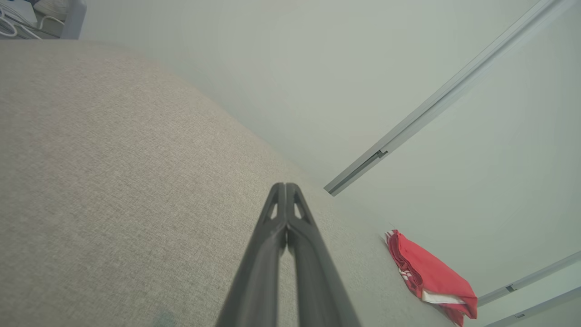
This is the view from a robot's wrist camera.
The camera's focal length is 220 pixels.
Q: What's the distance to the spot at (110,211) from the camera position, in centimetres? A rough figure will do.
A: I'd say 17cm.
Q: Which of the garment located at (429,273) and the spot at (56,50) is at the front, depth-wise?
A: the spot at (56,50)
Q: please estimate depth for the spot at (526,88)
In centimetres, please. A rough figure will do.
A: The camera is 64cm from the spot at (526,88).
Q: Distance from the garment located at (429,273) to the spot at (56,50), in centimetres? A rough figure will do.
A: 74cm or so.
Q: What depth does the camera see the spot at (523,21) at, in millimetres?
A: Approximately 550mm.
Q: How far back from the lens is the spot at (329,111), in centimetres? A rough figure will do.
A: 71cm, roughly.
